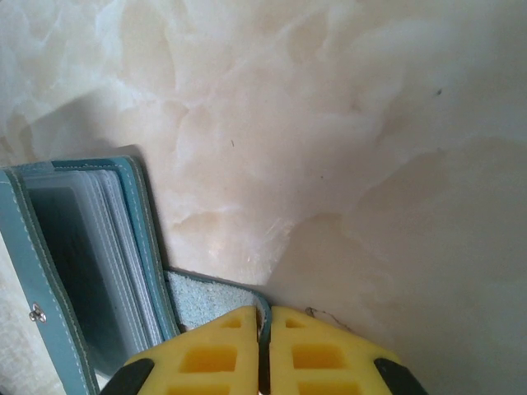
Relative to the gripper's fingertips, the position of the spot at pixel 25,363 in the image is lower.
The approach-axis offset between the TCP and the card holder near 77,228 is 22 millimetres.
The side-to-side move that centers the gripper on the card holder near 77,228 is 61 millimetres to the left.
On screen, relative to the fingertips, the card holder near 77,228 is higher.
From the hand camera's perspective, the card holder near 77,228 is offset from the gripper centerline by 19 millimetres up.
